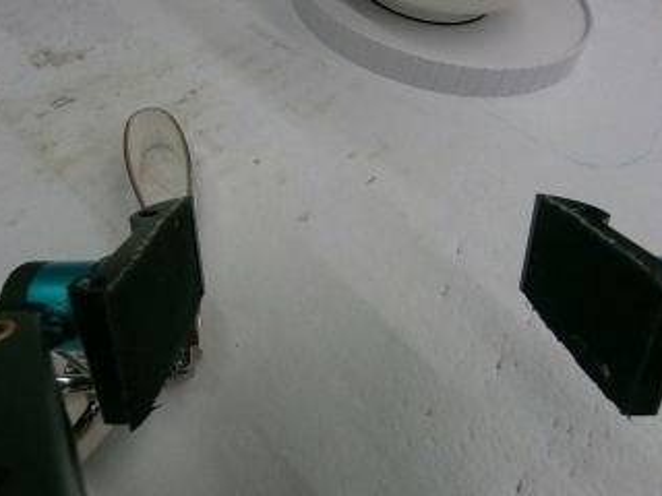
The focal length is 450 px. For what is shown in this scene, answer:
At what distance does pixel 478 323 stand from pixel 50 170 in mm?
155

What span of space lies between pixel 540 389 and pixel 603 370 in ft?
0.18

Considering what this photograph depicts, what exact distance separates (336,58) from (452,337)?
14.7 centimetres

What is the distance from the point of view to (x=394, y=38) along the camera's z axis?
0.21m

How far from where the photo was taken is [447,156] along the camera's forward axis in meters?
0.19

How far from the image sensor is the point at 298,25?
0.23 meters

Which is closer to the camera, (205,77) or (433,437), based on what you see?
(433,437)

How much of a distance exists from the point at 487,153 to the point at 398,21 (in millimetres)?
83

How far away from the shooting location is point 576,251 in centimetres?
8.8

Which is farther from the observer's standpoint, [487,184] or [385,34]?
[385,34]

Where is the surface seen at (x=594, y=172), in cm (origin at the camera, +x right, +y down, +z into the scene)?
(11.3, -3.2, 19.2)

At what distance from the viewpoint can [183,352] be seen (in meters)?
0.12

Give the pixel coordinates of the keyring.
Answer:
(85, 404)

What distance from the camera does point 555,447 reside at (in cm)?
12.4

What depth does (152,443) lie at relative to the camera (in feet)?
0.37

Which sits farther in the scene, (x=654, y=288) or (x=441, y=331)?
(x=441, y=331)

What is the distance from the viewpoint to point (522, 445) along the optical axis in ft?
0.40

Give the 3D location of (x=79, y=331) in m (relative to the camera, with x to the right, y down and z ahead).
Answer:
(-0.039, 0.013, 0.068)
